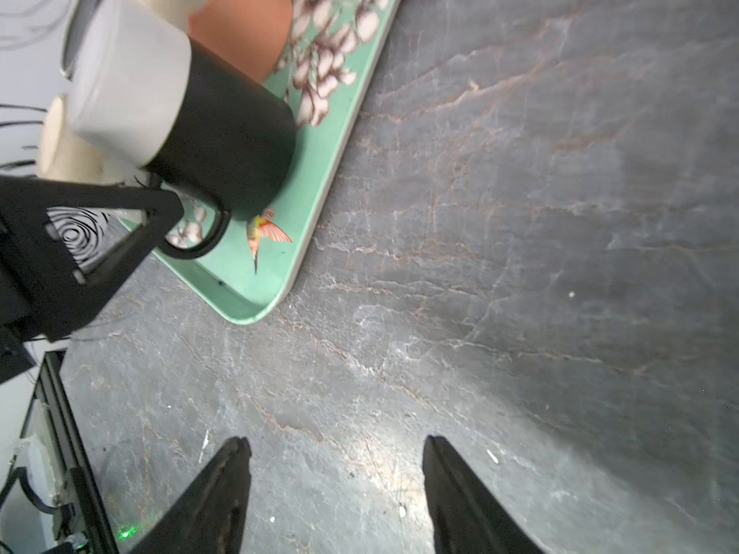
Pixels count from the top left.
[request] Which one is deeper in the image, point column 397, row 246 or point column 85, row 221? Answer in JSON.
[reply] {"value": "point column 85, row 221"}
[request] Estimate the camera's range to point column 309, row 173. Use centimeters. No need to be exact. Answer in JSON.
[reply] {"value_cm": 21}
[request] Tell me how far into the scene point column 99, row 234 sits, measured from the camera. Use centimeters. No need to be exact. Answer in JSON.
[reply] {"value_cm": 43}
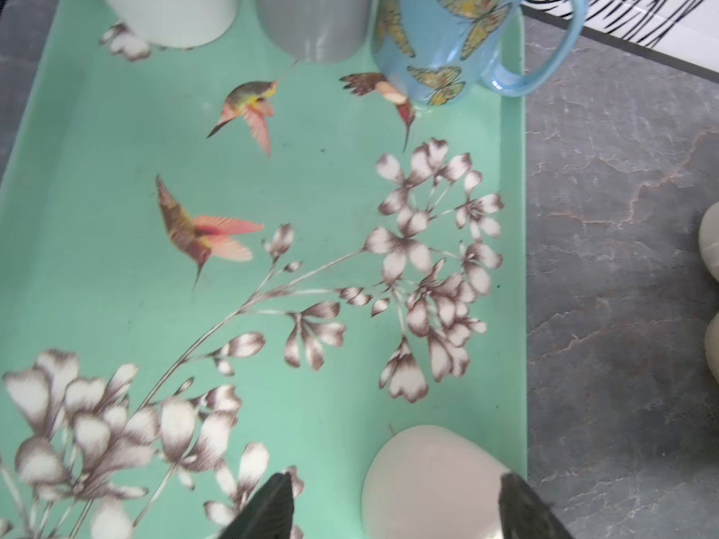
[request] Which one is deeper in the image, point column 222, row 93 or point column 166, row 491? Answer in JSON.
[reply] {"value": "point column 222, row 93"}
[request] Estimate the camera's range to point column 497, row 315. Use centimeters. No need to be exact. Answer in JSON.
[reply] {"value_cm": 24}
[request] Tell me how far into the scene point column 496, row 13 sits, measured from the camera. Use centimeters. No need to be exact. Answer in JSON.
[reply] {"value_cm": 20}
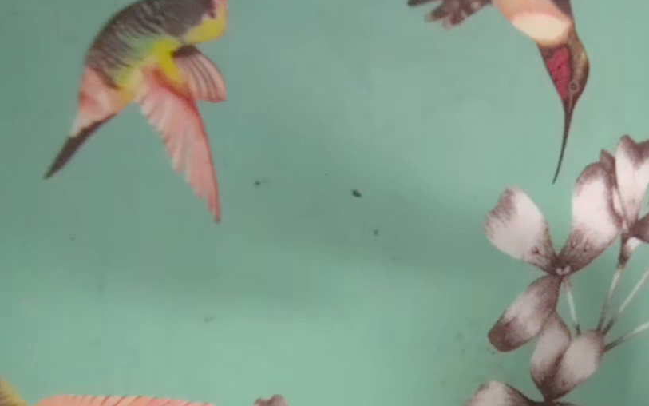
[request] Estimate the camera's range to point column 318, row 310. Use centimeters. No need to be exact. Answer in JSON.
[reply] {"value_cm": 16}
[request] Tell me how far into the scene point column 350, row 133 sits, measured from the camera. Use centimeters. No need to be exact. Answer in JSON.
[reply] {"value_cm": 16}
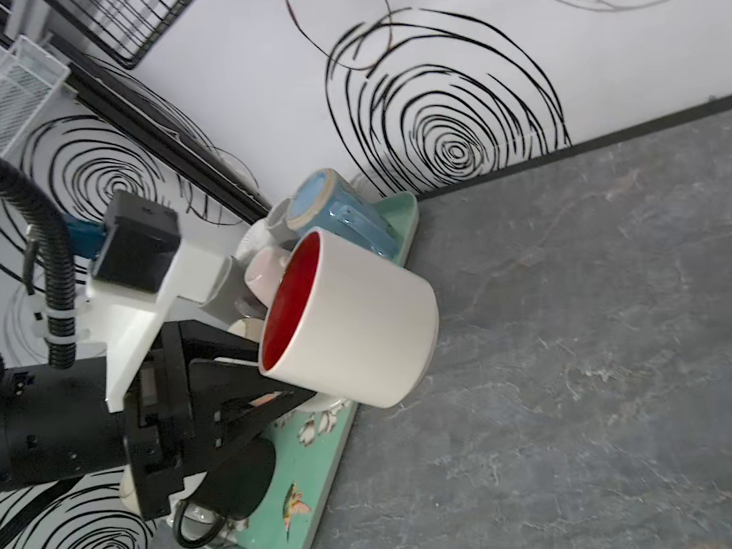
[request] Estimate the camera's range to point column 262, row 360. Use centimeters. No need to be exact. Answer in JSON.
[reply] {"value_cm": 28}
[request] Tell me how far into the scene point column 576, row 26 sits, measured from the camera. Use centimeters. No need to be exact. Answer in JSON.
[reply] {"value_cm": 40}
